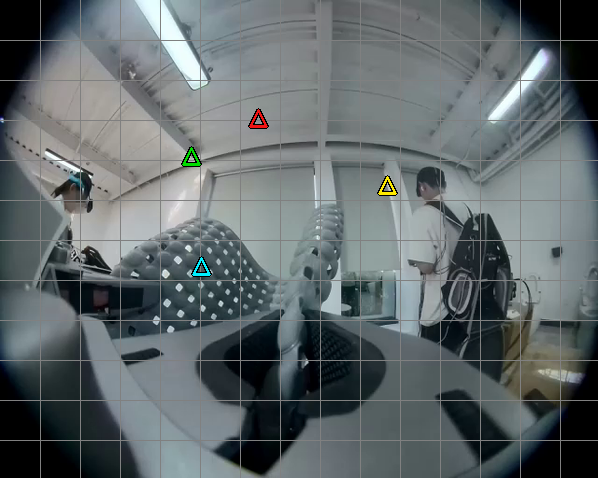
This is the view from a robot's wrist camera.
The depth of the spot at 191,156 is 5.0 ft.
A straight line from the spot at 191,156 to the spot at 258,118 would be 3.6 ft long.
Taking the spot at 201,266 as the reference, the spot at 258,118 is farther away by 3.8 ft.
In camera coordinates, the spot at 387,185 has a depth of 5.5 ft.
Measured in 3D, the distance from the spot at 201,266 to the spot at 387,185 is 7.2 ft.
